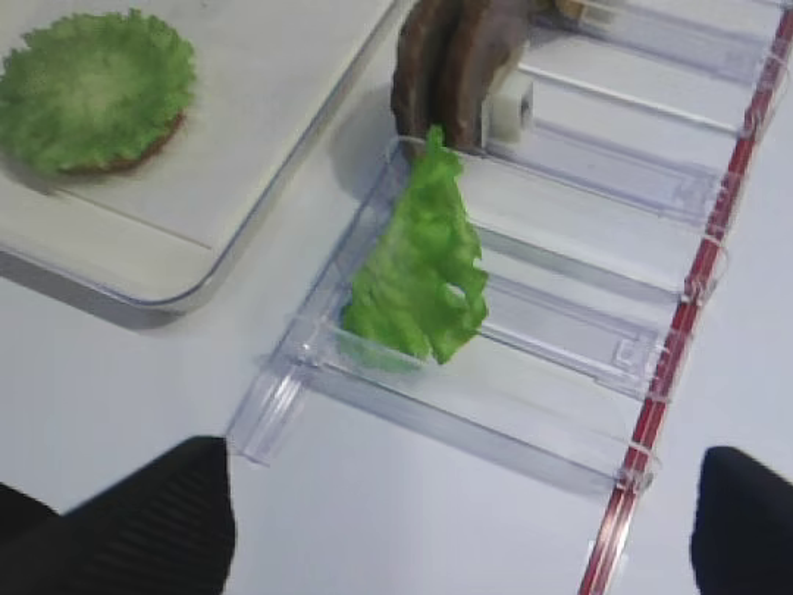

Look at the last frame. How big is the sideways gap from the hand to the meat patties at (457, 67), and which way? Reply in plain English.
The side-to-side move that centers the gripper on the meat patties at (457, 67) is 6mm to the left.
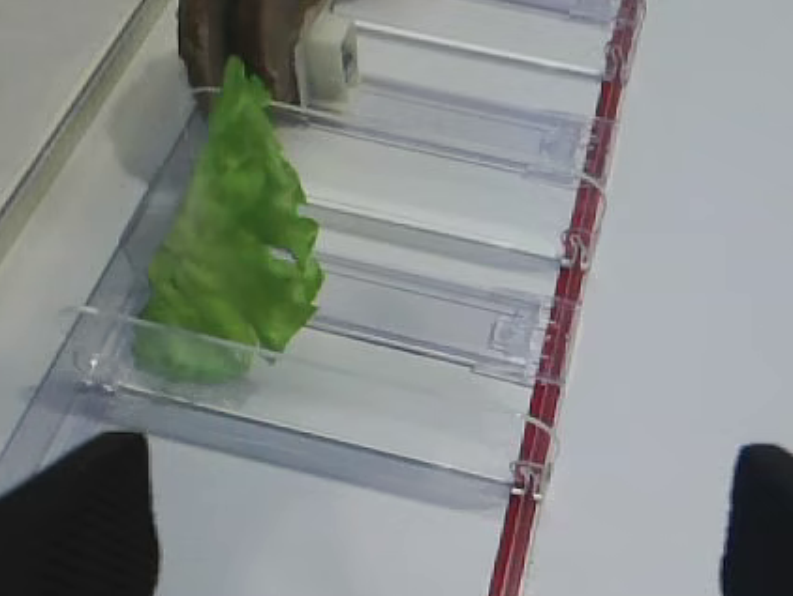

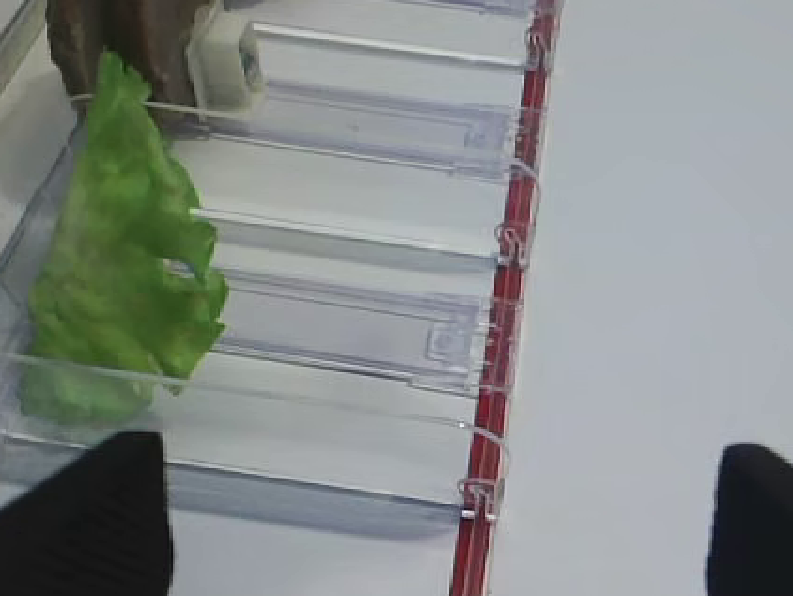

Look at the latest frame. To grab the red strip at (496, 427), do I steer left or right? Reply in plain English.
Compared with the jaws, the red strip at (496, 427) is off to the right.
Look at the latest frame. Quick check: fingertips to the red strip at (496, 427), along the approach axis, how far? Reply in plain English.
Looking down the gripper's axis, the fingertips are behind the red strip at (496, 427) by 172mm.
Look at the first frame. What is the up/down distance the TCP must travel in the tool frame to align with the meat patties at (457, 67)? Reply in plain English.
In end-effector coordinates, the vertical delta from the gripper's pointing axis to the meat patties at (457, 67) is 59mm up.
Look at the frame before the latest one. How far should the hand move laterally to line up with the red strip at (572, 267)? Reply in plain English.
For the fingers to line up with the red strip at (572, 267), the hand should shift 52mm to the right.
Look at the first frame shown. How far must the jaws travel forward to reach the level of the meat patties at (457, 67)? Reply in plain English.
The meat patties at (457, 67) lie ahead of the gripper tips, along the gripper axis, by 246mm.
